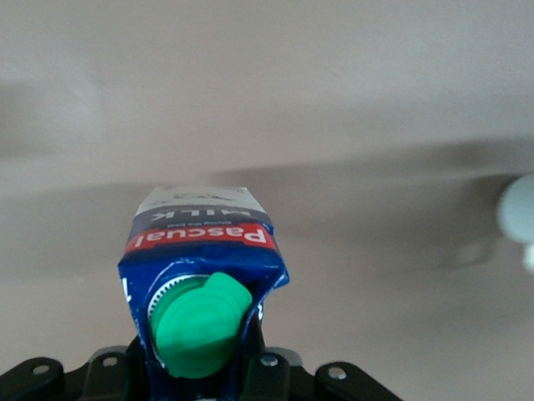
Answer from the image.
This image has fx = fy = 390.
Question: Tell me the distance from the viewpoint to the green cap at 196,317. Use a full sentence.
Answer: The camera is separated from the green cap at 196,317 by 12.1 cm.

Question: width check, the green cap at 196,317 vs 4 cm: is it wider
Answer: no

